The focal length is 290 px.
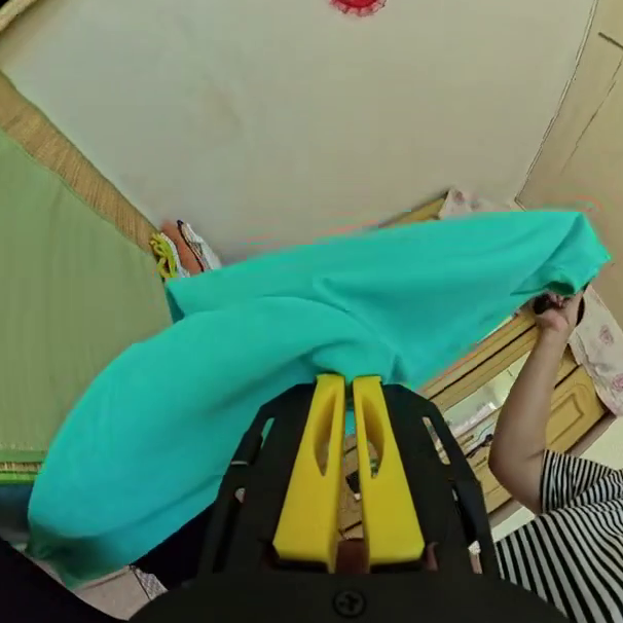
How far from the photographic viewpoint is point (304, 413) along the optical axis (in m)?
0.09

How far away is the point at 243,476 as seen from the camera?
0.07 metres

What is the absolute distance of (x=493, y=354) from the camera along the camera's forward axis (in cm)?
161.2

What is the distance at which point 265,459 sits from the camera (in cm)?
7.6

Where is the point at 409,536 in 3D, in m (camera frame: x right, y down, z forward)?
(0.022, 0.051, 0.050)

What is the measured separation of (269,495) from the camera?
65 millimetres

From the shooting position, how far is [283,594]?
0.04 m

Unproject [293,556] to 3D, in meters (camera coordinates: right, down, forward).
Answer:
(-0.006, 0.055, 0.050)

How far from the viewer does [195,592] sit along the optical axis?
0.124 feet

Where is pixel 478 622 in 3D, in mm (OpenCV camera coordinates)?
(30, 55, 25)

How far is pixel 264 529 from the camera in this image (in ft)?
0.18

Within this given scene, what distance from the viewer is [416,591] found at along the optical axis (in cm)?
3.4
